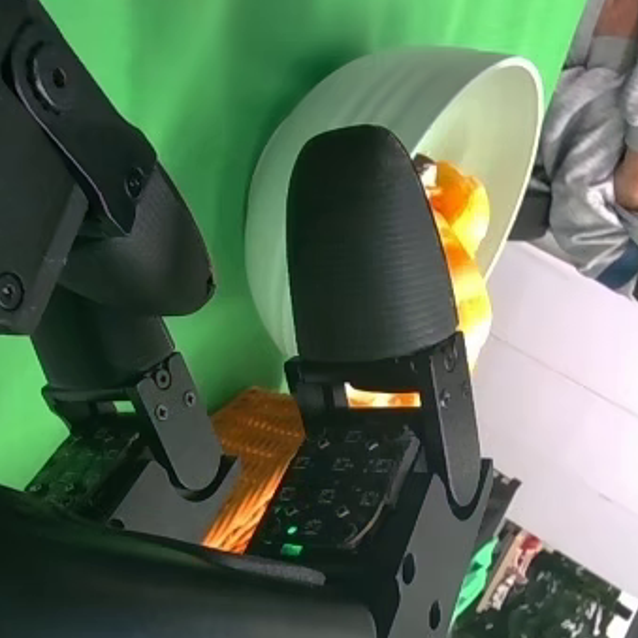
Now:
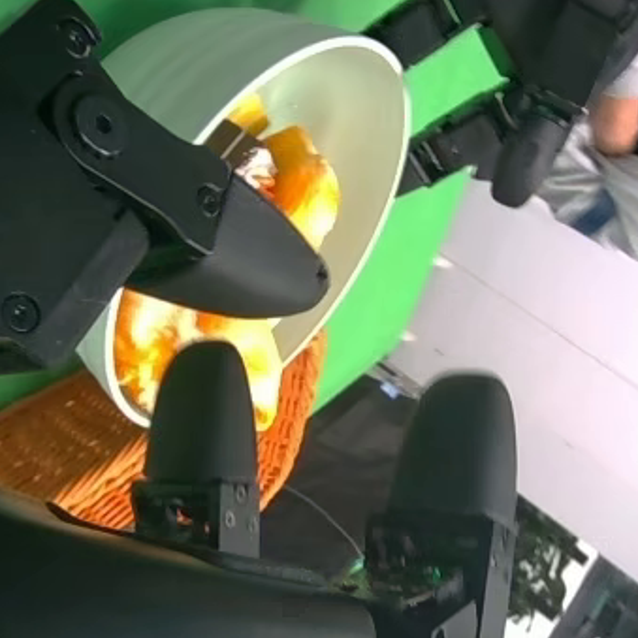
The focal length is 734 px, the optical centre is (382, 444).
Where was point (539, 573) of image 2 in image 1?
[583, 631]
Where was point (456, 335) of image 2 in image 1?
[480, 396]
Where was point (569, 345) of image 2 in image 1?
[595, 397]
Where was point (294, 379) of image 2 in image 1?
hidden
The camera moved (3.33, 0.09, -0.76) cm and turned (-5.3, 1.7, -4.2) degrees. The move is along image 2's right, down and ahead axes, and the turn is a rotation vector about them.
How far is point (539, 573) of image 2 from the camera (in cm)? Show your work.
Same point in image 1: (583, 631)
Lens distortion: small
Corrected for the turn = (583, 631) rotated by (5.3, -1.7, 4.2) degrees = (545, 572)
Disparity in x = 545 - 539 = 6 px, too small to triangulate
Depth ≈ 428.6 cm
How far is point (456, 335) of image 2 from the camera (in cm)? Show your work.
Same point in image 1: (480, 396)
Lens distortion: small
Corrected for the turn = (480, 396) rotated by (5.3, -1.7, 4.2) degrees = (465, 334)
Disparity in x = 465 - 456 = 9 px, too small to triangulate
Depth ≈ 268.8 cm
